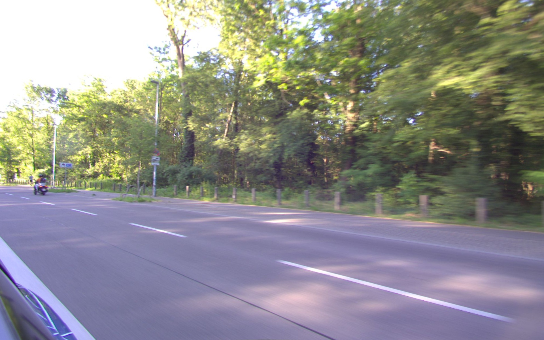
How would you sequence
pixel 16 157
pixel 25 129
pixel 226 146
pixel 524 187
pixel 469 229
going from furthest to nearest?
1. pixel 25 129
2. pixel 16 157
3. pixel 226 146
4. pixel 524 187
5. pixel 469 229

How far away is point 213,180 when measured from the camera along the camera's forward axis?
22.8 metres

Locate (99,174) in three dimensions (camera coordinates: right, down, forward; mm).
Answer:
(-26438, 821, 44374)

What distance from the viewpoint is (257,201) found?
15773 mm

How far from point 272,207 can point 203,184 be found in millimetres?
7693

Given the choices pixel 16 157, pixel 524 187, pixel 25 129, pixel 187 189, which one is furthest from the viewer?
pixel 25 129

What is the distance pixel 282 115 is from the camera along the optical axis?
21.7 metres

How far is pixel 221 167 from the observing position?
27.4 meters

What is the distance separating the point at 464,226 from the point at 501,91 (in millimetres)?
4829

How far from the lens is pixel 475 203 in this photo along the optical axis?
9792mm

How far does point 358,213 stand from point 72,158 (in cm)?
5231

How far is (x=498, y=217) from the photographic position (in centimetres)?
970

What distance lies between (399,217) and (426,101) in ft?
13.8

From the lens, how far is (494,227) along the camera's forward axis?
28.2 ft

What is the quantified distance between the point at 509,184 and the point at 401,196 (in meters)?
5.85

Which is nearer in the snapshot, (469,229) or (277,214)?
(469,229)

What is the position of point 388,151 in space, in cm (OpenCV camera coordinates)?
(715, -100, 1671)

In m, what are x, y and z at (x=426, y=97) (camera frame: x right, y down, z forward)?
(4.90, -2.13, 8.70)

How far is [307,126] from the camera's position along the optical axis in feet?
53.8

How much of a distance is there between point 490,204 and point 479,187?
58 centimetres

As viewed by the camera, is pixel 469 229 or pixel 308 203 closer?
pixel 469 229

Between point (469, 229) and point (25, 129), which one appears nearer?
point (469, 229)

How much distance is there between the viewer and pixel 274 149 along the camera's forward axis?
21.4m
